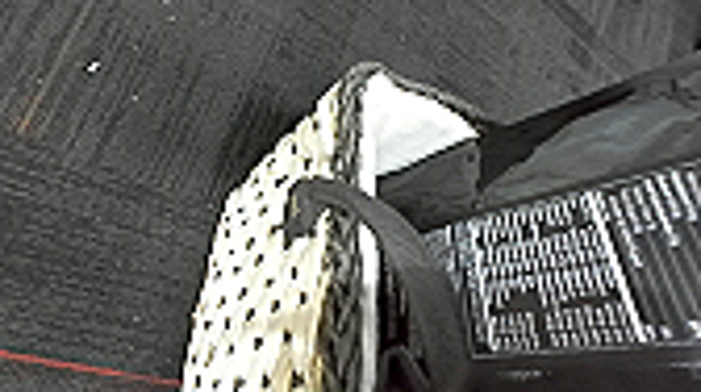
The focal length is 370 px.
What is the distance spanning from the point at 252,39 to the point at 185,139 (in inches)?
9.87

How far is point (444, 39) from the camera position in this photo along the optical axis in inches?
40.05

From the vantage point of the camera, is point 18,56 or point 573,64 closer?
point 18,56

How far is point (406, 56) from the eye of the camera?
955 millimetres

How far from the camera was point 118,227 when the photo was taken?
2.102ft

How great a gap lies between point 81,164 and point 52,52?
0.611 ft

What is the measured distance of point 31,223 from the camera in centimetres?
58.3

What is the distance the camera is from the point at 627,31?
59.53 inches

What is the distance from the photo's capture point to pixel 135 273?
65.2cm

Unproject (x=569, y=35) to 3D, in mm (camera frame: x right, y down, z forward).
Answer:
(790, -604, 1309)

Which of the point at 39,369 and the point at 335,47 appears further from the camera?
the point at 335,47

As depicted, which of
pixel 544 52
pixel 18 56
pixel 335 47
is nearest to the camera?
pixel 18 56

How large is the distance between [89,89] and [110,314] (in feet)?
1.258

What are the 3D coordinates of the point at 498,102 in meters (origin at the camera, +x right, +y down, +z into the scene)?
(0.458, -0.313, 1.117)

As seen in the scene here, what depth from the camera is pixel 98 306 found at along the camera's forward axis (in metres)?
0.624

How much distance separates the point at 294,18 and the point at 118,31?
34.1 centimetres

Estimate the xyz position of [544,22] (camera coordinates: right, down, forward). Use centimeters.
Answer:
(66.5, -61.5, 124.1)

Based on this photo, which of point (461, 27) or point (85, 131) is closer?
point (85, 131)

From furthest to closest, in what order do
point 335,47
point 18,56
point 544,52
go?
1. point 544,52
2. point 335,47
3. point 18,56

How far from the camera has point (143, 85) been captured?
664mm

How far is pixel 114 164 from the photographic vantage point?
2.101 feet

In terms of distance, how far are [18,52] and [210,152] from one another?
1.047 feet

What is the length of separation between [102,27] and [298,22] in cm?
37.1
